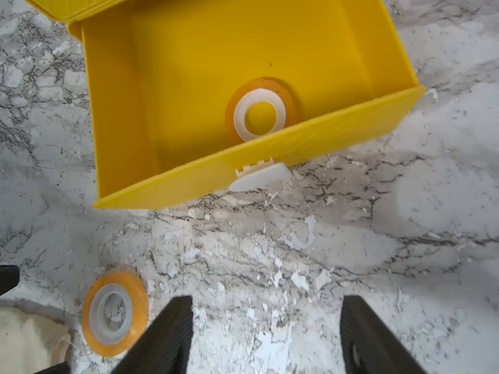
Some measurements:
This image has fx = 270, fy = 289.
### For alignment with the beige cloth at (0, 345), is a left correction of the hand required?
yes

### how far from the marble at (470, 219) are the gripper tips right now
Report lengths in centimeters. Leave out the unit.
14.4

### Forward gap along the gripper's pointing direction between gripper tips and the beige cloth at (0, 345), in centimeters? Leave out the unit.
6.7

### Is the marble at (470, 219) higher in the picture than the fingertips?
yes

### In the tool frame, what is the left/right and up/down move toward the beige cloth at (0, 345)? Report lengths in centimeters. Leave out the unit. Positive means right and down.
[-21.0, 13.2]

